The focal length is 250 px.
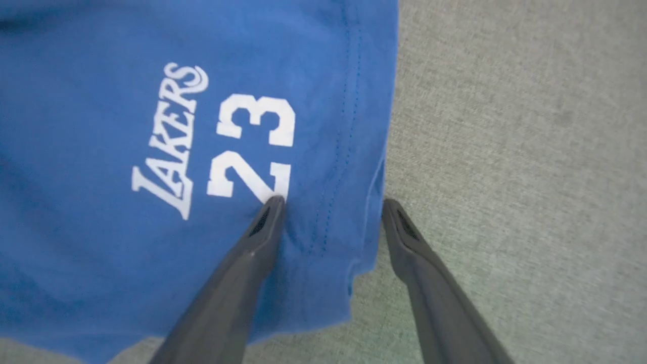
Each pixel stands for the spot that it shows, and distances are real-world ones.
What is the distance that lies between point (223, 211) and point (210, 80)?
0.05 m

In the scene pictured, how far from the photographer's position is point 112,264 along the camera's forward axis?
96mm

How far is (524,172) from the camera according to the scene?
100 mm

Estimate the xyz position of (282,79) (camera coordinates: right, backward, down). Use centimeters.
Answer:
(-1.6, -9.9, -4.0)

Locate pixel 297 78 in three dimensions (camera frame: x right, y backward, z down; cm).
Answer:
(-1.0, -9.9, -4.1)

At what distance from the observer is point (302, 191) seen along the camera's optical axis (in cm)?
9.7

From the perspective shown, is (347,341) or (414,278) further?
(347,341)

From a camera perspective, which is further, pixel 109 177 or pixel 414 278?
pixel 109 177

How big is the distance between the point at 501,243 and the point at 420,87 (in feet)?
0.23

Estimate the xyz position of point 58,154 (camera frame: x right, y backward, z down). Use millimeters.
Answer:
(-106, -95, -10)

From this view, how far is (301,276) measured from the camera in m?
0.09

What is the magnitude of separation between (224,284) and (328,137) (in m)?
0.06

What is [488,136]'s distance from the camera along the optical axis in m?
0.10

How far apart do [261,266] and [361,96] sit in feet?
0.23

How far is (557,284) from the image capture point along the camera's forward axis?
97 millimetres

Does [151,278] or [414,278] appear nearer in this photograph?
[414,278]

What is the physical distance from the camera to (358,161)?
0.306 ft

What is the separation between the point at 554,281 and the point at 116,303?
0.17 m

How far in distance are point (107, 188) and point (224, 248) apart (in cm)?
5.2

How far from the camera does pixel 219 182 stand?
0.10 meters

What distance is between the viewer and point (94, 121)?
9.6 cm
